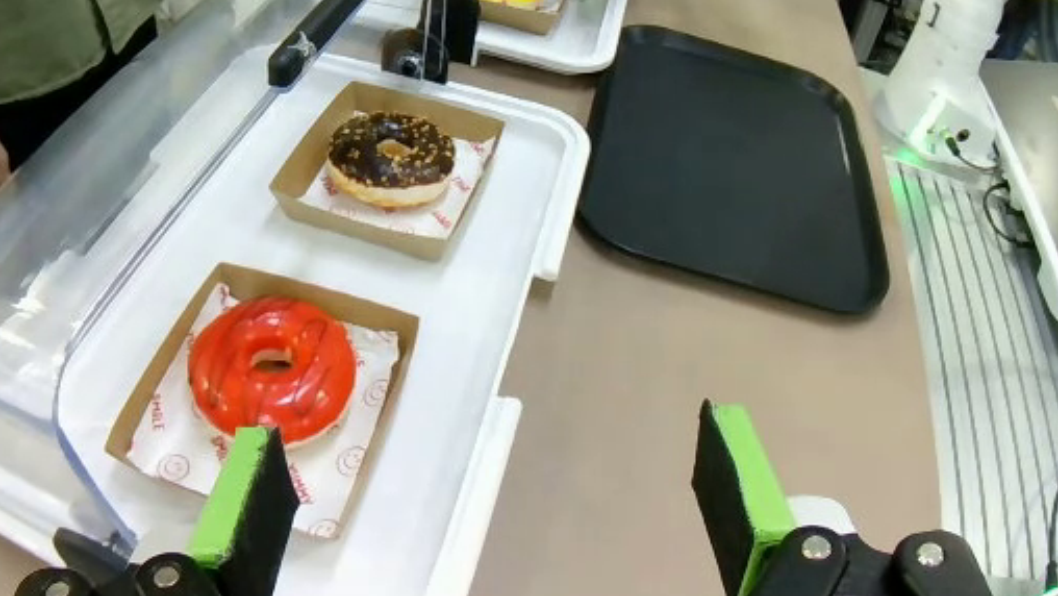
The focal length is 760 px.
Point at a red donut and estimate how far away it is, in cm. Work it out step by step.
Pixel: (275, 359)
Edge pixels: (190, 371), (355, 371)
Span in the image = 355 - 190 = 165 px
True span ≈ 9.5 cm
Distance = focal length · true span / span in the image = 760 · 9.5 / 165 = 43.8 cm
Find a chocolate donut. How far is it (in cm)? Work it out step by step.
Pixel: (390, 161)
Edge pixels: (329, 152), (453, 167)
Span in the image = √((453 - 329)² + (167 - 152)²) = 125 px
True span ≈ 9.4 cm
Distance = focal length · true span / span in the image = 760 · 9.4 / 125 = 57.2 cm
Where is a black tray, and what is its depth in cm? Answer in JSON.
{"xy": [729, 171], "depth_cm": 66.3}
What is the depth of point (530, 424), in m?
0.448
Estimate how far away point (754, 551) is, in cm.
9.7
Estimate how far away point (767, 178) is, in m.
0.661
